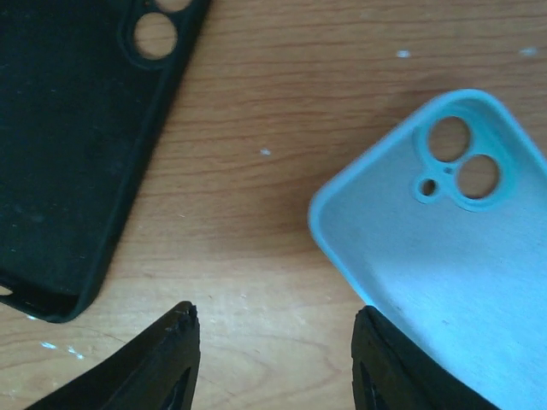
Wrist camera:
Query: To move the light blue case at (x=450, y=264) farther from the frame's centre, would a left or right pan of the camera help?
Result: left
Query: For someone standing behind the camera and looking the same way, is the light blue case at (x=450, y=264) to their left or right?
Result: right
